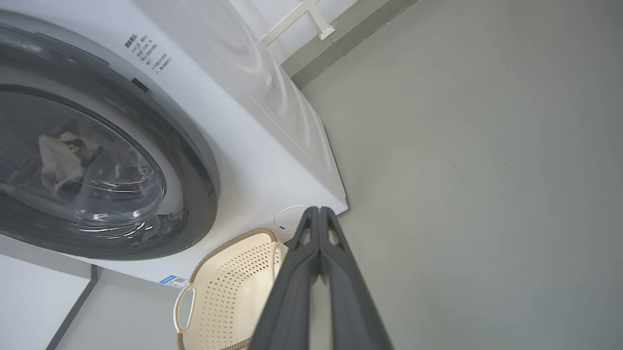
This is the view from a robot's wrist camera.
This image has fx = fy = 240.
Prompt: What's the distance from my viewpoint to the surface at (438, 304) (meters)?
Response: Around 0.339 meters.

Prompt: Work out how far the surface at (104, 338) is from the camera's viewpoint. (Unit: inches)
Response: 36.4 inches.

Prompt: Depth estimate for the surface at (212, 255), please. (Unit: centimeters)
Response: About 56.1 centimeters from the camera.

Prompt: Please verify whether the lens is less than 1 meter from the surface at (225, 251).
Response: Yes

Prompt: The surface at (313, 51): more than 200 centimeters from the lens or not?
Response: No

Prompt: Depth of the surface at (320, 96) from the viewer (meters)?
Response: That's 0.932 meters.

